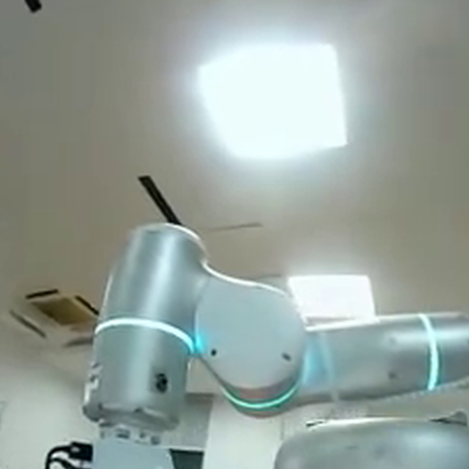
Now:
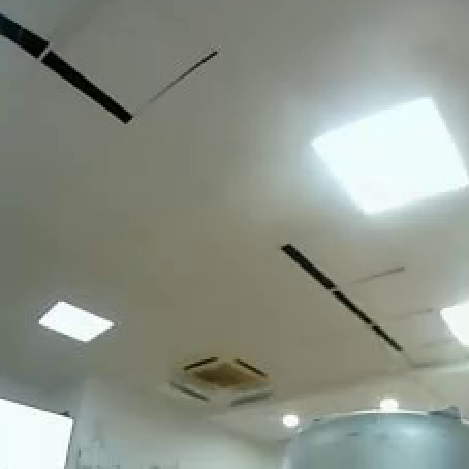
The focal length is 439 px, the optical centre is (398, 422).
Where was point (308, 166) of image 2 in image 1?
[188, 94]
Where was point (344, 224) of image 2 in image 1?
[207, 164]
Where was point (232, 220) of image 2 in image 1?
[99, 138]
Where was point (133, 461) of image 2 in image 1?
out of view
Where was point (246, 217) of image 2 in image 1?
[114, 139]
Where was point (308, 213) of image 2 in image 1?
[175, 146]
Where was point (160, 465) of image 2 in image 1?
out of view
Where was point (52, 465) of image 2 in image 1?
out of view
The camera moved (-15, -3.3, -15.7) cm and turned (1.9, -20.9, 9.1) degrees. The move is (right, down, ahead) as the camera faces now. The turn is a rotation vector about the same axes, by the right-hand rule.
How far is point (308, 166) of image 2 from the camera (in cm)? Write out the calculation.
Match in image 1: (188, 94)
Lens distortion: too large to triangulate
Depth ≈ 188.3 cm
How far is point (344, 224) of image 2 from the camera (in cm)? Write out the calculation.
Match in image 1: (207, 164)
Lens distortion: too large to triangulate
Depth ≈ 233.0 cm
